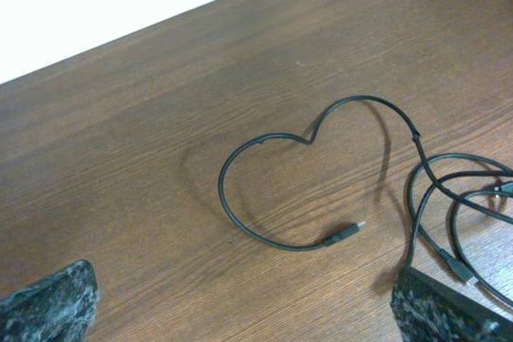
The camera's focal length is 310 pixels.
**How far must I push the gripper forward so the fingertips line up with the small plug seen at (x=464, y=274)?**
0.180 m forward.

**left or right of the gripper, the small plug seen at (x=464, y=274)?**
Right!

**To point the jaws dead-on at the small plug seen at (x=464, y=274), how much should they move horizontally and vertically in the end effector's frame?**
0.233 m right / 0.175 m down.

